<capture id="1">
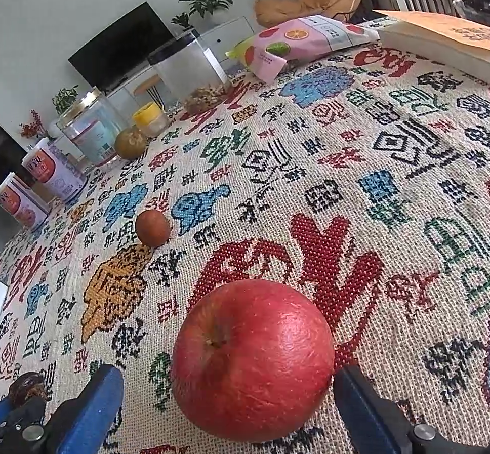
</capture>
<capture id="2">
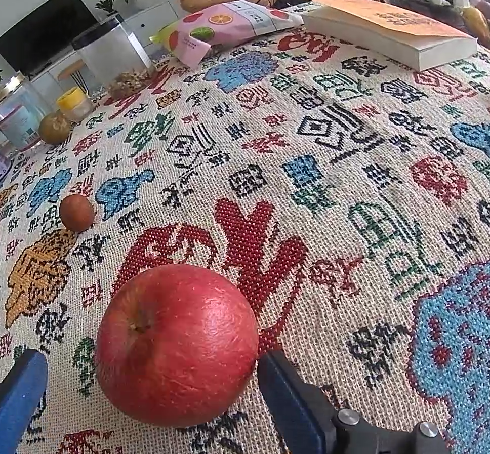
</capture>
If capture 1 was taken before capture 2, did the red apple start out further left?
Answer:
No
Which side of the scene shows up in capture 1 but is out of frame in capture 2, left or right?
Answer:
Left
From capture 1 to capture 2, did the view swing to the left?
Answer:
No
